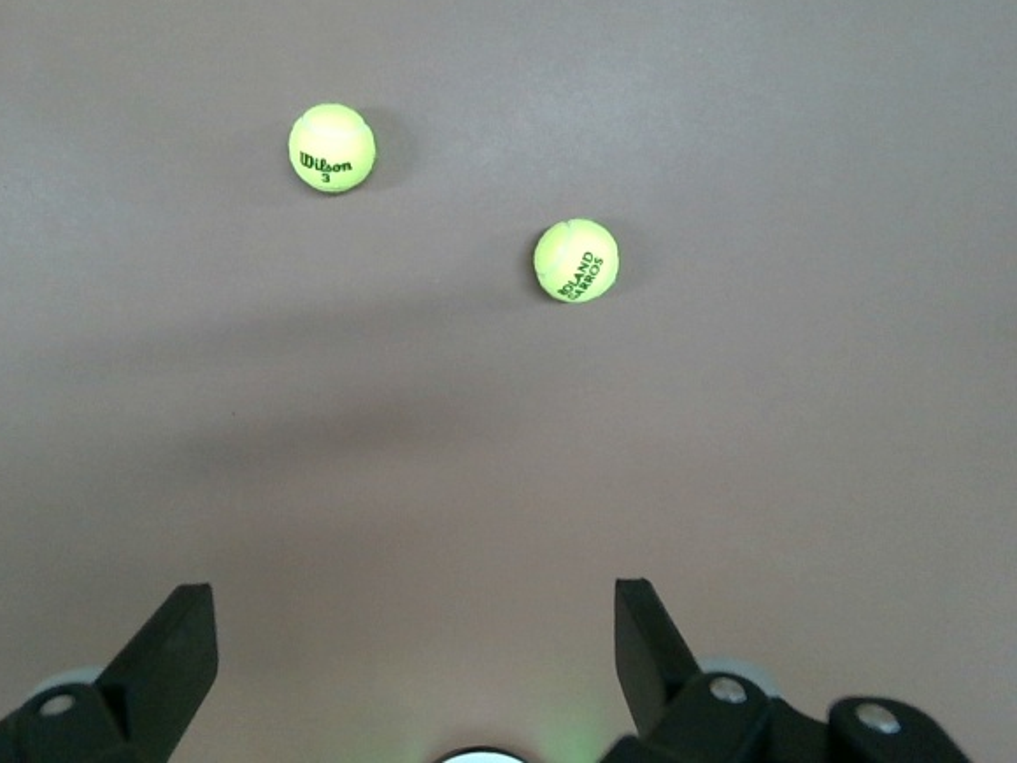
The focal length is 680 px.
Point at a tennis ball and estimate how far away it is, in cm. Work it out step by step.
Position in the image: (334, 153)
Edges: (332, 104), (332, 192)
Size in the image = 192 − 104 = 88 px
True size ≈ 6.6 cm
Distance from the camera = focal length × true size ÷ size in the image = 680 × 6.6 ÷ 88 = 51.0 cm
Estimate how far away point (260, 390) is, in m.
0.62
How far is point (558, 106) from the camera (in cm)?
56.5
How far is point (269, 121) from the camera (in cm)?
57.1
